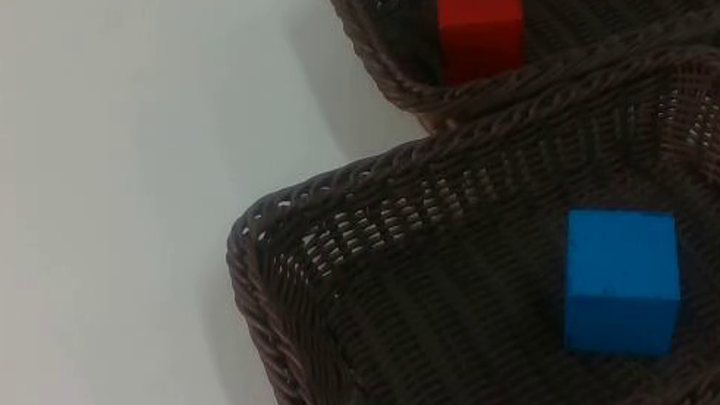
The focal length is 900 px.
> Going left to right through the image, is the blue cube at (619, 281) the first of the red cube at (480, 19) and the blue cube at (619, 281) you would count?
No
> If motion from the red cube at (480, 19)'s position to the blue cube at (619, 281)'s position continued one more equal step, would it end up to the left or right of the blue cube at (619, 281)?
Right
